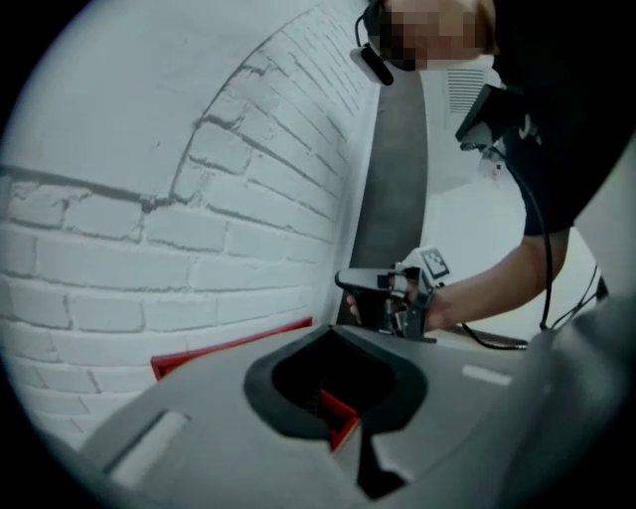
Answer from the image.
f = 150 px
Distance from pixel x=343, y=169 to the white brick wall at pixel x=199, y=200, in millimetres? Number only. 376
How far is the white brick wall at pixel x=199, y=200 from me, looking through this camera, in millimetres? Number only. 168
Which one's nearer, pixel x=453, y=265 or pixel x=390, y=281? pixel x=390, y=281
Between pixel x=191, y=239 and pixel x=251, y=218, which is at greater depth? pixel x=251, y=218
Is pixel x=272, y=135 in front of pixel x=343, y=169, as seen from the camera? yes
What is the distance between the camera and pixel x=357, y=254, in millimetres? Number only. 471
